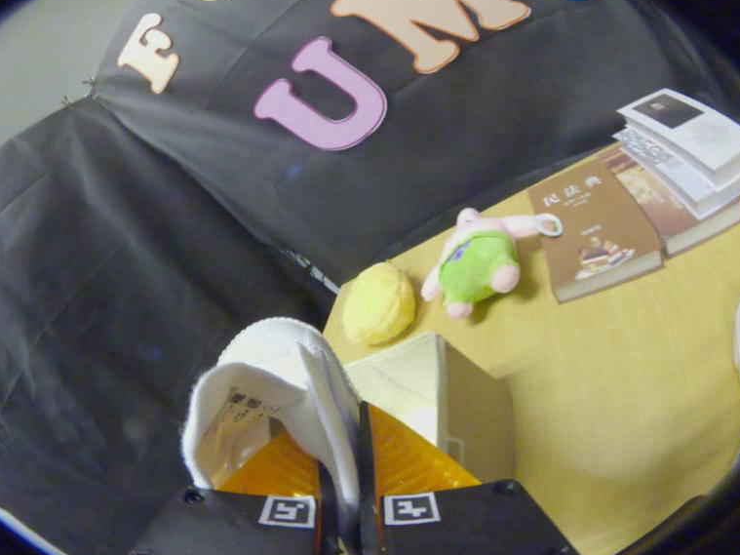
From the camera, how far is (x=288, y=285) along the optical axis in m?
0.993

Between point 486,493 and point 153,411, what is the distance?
0.788 meters

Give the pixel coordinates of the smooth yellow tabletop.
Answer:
(624,392)

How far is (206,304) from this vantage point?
0.777 m

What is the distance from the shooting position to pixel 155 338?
2.112ft

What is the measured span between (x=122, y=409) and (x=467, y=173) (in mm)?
1060

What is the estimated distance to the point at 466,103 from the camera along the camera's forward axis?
604 millimetres

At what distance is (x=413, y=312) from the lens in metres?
0.595

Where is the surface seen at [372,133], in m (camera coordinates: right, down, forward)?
(0.012, -0.408, 0.716)

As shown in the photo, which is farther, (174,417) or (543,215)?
(174,417)

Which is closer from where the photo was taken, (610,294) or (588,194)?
(610,294)

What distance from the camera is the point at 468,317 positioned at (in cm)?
49.7

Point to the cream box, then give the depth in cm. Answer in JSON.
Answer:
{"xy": [444, 392], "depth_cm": 24.0}

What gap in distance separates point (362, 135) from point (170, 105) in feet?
2.034

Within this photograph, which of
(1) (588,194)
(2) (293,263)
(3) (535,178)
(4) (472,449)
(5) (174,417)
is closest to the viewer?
(4) (472,449)

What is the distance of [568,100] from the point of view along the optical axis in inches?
20.11

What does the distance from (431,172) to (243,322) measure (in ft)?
2.242

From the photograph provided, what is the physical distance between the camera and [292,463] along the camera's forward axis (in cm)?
8.8

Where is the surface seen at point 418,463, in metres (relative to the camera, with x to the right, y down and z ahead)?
(0.018, 0.071, 0.089)
